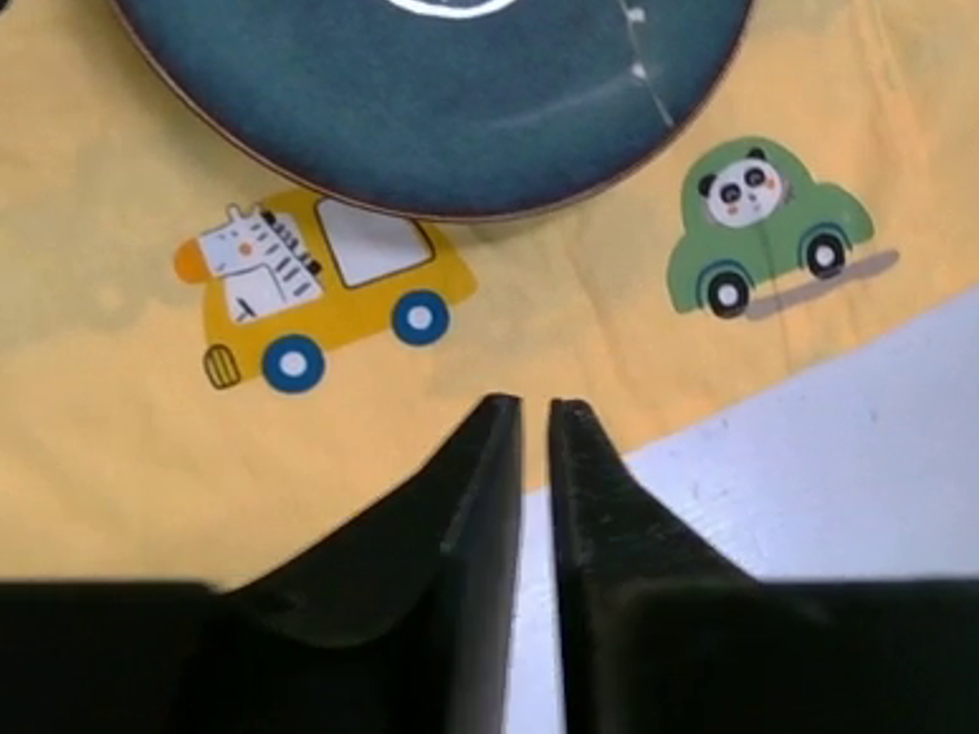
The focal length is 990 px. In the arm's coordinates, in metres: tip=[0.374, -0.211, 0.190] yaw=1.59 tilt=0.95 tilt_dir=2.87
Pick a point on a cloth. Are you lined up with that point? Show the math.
Cloth: at (18, 330)
Spot straight below the gripper: (346, 361)
Offset right in the picture ≈ -0.092 m
Offset up in the picture ≈ 0.011 m
Picture right, in the arm's axes = (cos(yaw), sin(yaw)) = (cos(1.59), sin(1.59)) = (-0.019, 1.000)
Picture up, in the arm's axes = (-sin(yaw), cos(yaw)) = (-1.000, -0.019)
Move = offset right · picture right + offset up · picture up = -0.092 · (-0.019, 1.000) + 0.011 · (-1.000, -0.019) = (-0.009, -0.092) m
Goal = tip + move = (0.374, -0.211) + (-0.009, -0.092) = (0.365, -0.303) m
Distance to move = √((-0.009)² + (-0.092)²) = 0.092 m
Lined up (within 0.02 m)? 0.092 ≥ 0.02, so no
